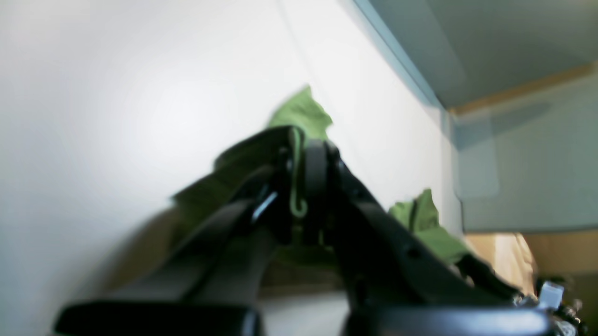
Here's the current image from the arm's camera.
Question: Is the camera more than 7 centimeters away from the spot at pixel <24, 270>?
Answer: yes

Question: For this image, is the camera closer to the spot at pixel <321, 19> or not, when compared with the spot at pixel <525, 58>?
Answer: yes

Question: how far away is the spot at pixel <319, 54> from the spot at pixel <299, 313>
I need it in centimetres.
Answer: 40.3

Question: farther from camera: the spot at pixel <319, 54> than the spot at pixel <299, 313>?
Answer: yes

